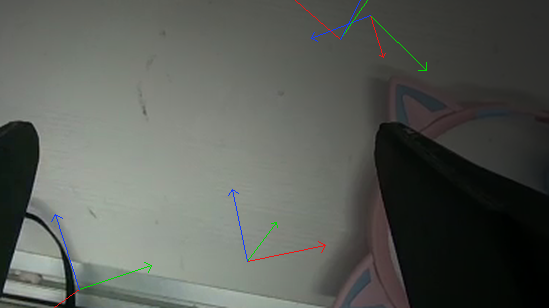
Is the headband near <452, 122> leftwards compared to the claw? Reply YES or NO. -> NO
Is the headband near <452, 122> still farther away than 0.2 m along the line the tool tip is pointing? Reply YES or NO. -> NO
